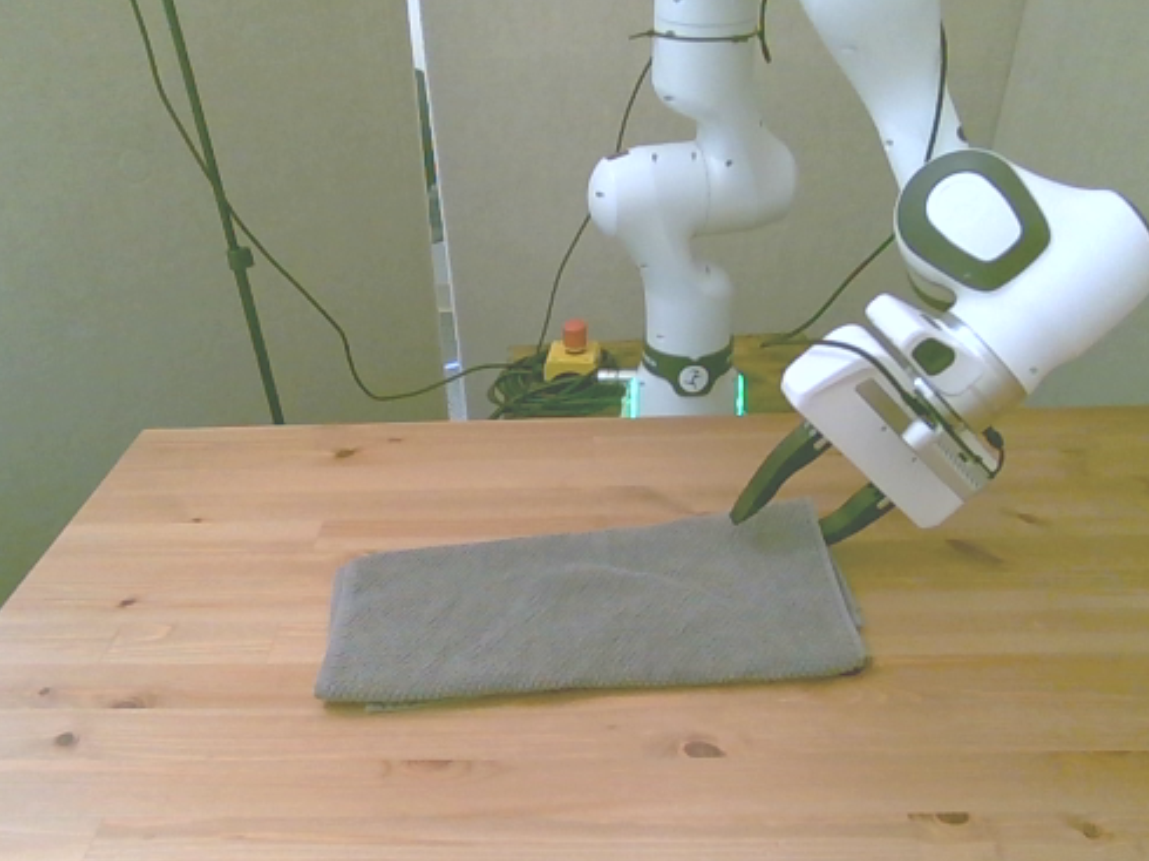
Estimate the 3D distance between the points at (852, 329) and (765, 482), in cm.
13.1
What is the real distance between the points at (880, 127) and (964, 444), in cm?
28.9
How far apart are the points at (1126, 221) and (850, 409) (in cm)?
21.5
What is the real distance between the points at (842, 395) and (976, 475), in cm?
15.2
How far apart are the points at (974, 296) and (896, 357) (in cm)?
7.7
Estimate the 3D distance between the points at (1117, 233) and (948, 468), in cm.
20.1
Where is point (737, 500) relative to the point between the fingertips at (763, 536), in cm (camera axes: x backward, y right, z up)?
2.4, -2.6, 2.9
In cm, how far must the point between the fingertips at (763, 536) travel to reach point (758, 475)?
6.1
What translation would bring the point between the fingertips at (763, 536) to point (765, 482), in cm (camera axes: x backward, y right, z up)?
4.5, -0.9, 4.4
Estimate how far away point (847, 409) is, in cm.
67.5
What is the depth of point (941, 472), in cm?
72.4
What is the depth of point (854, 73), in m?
0.764
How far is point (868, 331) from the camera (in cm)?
66.0
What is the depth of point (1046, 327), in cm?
63.5
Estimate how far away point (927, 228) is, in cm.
65.4
